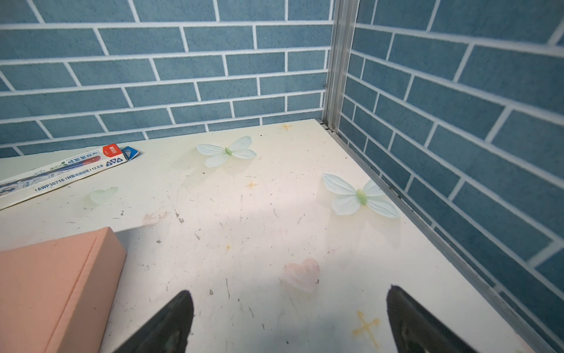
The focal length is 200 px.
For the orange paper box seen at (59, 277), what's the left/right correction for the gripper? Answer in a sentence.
I'd say 18.0 cm left.

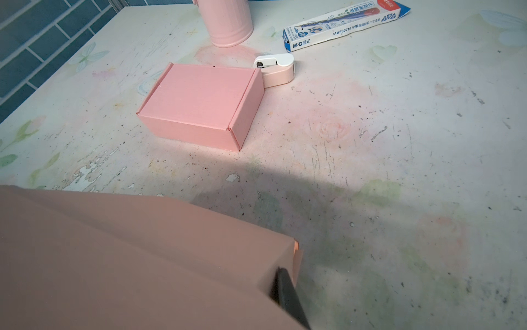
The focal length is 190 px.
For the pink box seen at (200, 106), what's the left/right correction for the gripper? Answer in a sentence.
I'd say 8.6 cm left.

